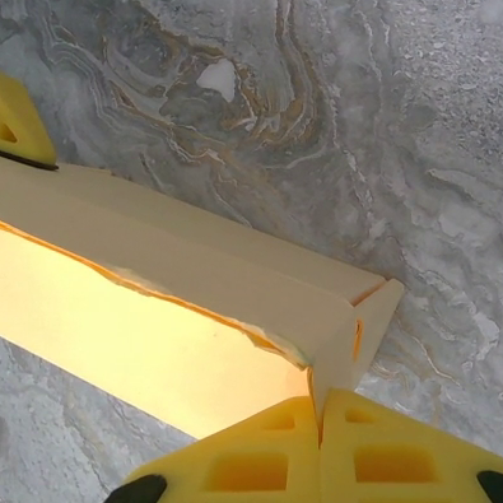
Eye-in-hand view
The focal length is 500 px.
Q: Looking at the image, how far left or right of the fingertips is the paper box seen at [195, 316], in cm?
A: 2.9 cm to the left, roughly.
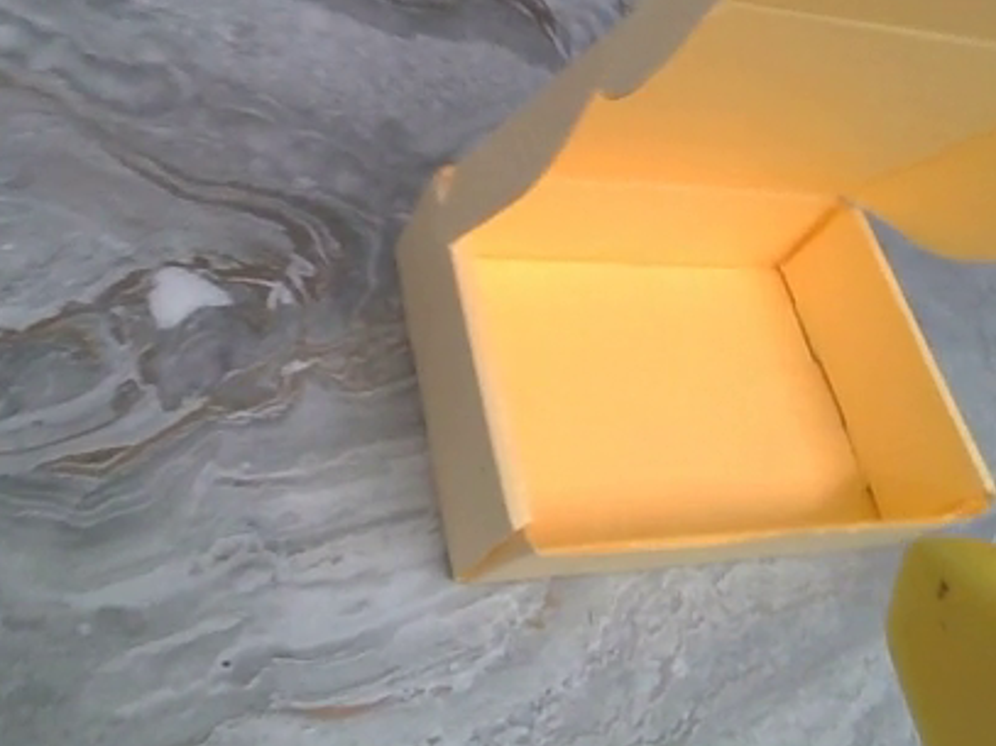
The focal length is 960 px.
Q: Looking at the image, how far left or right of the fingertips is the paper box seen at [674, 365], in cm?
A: 8.2 cm to the right, roughly.
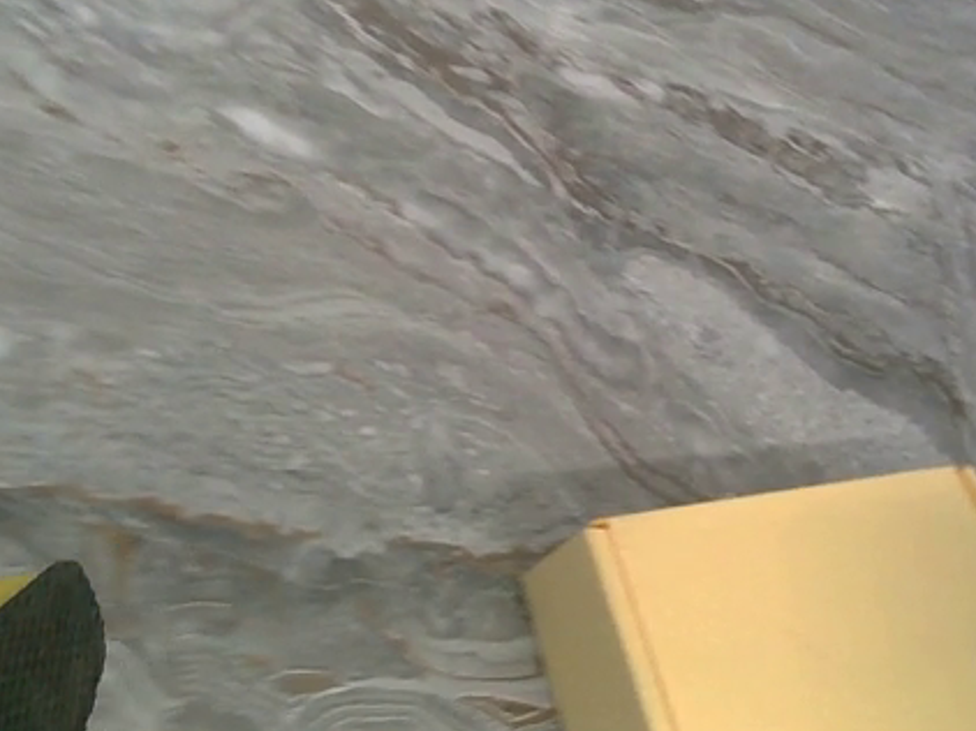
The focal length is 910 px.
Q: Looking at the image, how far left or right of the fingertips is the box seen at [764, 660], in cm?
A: 5.7 cm to the right, roughly.
